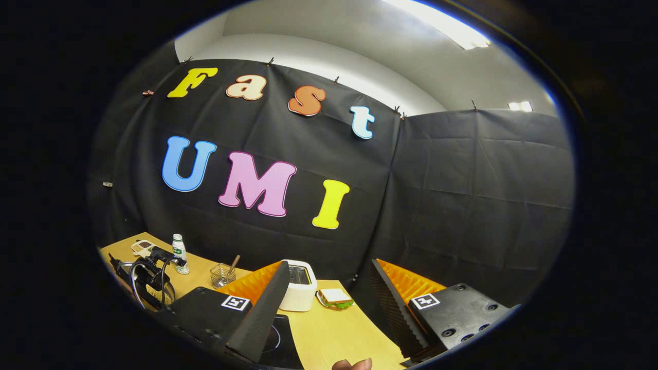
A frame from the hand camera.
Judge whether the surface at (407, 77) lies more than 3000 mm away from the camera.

no

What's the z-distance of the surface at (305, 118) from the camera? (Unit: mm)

Approximately 968 mm.

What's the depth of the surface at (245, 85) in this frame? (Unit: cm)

The camera is 74 cm from the surface at (245, 85).

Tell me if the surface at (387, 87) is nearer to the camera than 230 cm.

yes

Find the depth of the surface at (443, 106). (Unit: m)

2.14 m.

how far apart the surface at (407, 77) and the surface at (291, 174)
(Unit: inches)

Approximately 101 in.

